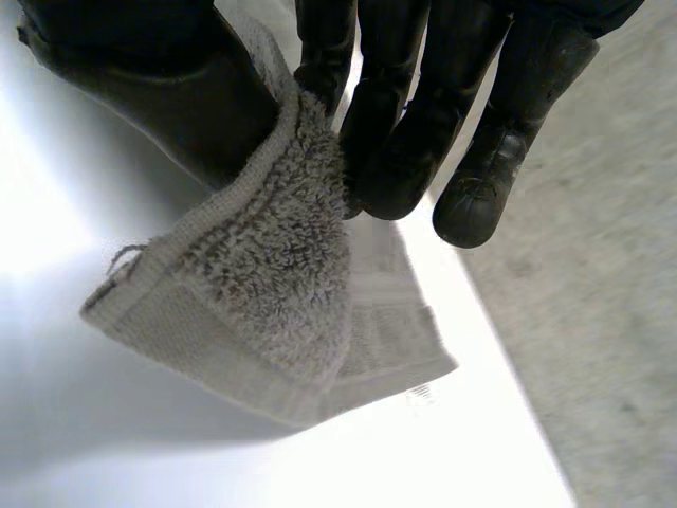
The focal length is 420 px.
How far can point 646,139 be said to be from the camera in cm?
48.2

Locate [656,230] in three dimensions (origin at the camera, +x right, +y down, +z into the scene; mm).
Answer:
(371, -23, 476)

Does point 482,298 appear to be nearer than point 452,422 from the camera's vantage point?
No

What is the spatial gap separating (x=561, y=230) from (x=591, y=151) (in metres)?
0.103

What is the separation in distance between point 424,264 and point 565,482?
33.3 cm

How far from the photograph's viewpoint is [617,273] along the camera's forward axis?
0.498 m

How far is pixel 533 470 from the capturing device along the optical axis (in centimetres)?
47.8

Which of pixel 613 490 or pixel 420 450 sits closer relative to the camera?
pixel 420 450

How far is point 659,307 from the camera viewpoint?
47.3 centimetres

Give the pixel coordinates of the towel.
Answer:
(275, 307)

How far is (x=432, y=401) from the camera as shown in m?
0.397

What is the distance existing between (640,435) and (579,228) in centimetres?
25.3

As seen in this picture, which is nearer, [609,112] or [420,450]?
[420,450]

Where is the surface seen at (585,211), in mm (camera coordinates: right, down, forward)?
(314, -49, 519)

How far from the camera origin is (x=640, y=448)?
1.584ft

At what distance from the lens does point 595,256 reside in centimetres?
51.2

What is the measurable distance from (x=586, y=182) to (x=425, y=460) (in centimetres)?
39.2

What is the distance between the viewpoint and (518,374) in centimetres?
56.2
